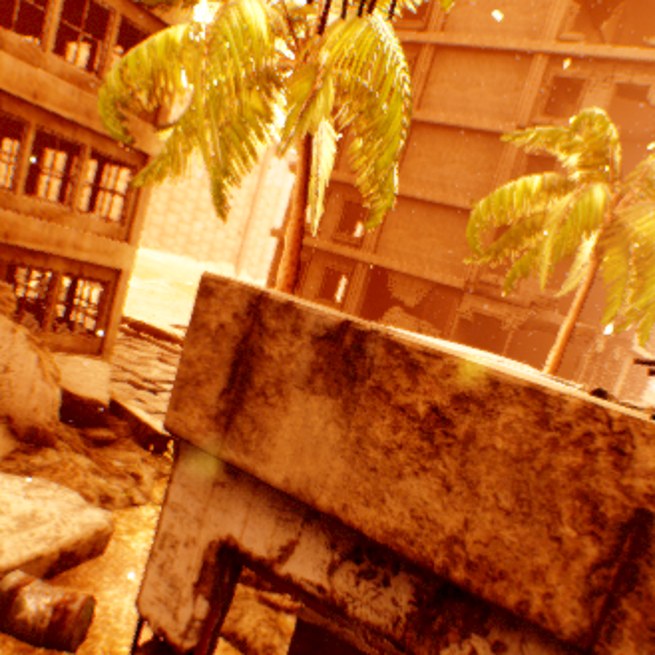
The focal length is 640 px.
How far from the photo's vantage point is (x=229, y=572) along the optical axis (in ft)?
8.56

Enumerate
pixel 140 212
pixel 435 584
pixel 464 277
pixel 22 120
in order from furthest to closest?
1. pixel 464 277
2. pixel 140 212
3. pixel 22 120
4. pixel 435 584

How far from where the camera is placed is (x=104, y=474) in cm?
1005

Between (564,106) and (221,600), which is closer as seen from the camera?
(221,600)

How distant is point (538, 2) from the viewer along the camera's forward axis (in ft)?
86.1

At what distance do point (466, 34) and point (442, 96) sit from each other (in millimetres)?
2519

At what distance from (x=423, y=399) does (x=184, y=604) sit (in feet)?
4.79

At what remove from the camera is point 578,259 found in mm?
20003

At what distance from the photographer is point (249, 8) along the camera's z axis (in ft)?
37.1

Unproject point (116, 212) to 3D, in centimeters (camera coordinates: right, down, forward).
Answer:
(-2191, -1151, 7013)

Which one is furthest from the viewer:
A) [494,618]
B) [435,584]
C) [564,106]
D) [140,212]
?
[564,106]

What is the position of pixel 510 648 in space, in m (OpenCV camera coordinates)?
(0.59, 1.03, 1.89)

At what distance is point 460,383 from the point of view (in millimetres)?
1988

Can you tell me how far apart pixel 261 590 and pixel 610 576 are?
6480 millimetres

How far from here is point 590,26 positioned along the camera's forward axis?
1129 inches

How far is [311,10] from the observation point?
13313mm

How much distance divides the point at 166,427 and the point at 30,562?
16.3 feet

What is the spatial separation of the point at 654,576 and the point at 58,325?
19.0 meters

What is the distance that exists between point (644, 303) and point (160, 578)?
14.0 metres

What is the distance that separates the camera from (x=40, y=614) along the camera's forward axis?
5683 mm

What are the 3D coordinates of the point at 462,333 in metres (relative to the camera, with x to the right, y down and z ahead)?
(5.86, 0.41, 27.25)

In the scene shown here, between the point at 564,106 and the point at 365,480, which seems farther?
the point at 564,106
